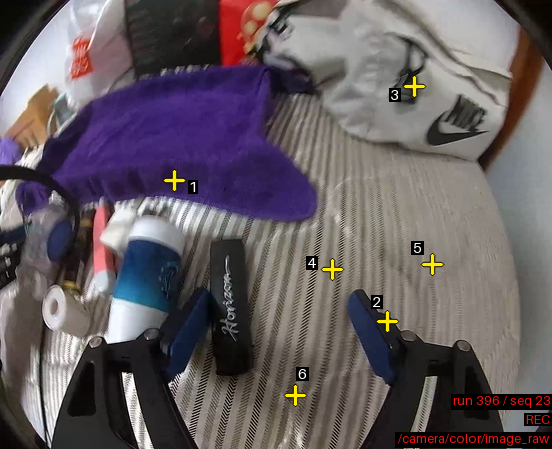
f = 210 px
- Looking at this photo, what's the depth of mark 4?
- Around 0.131 meters.
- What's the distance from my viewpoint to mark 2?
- Around 0.078 meters.
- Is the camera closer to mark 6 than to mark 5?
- Yes.
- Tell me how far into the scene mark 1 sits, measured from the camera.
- Around 0.129 meters.
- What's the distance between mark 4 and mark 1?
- Around 0.121 meters.
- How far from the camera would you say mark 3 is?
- Around 0.127 meters.
